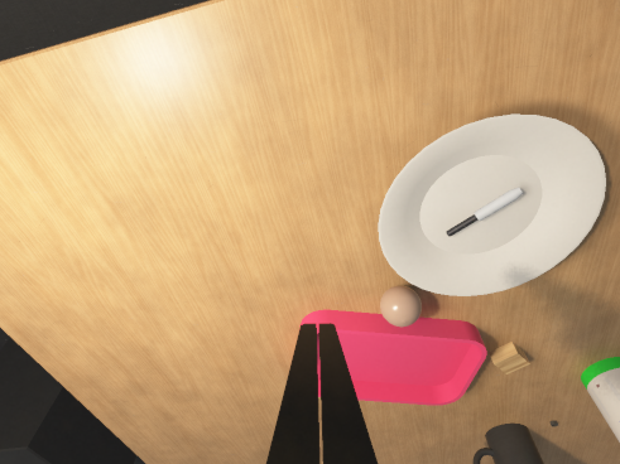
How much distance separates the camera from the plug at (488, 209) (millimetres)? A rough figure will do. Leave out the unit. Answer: 339
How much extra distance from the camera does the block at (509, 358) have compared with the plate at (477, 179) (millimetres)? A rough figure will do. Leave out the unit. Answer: 127
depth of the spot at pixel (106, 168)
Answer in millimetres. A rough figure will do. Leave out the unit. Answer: 334
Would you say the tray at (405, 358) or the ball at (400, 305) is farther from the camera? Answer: tray
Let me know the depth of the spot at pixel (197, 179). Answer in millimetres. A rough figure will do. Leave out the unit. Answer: 340
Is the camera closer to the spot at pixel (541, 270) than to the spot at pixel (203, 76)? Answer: no
